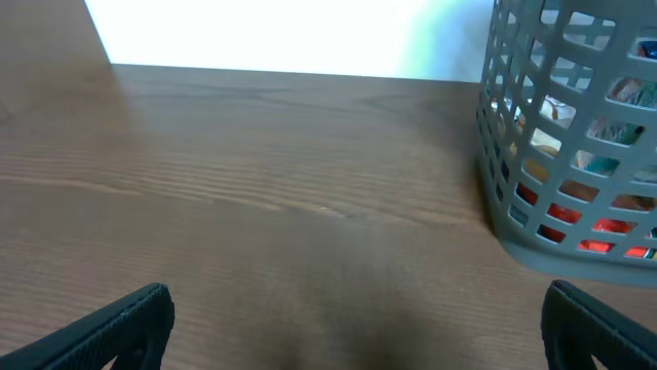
How far is point x=404, y=174 from where the picture was taken, in centimetres? Round it. Approx. 38 centimeters.
Q: distance between point x=68, y=85 and point x=217, y=151, in centimetres? Round it. Approx. 38 centimeters.
Which is closer to the camera if you compare point x=140, y=206 and point x=463, y=319? Point x=463, y=319.
What's the camera depth reading for point x=217, y=151, in centimetres? Round it. Approx. 42 centimeters.
Point x=288, y=68 is less than 30 centimeters from camera, true? No.
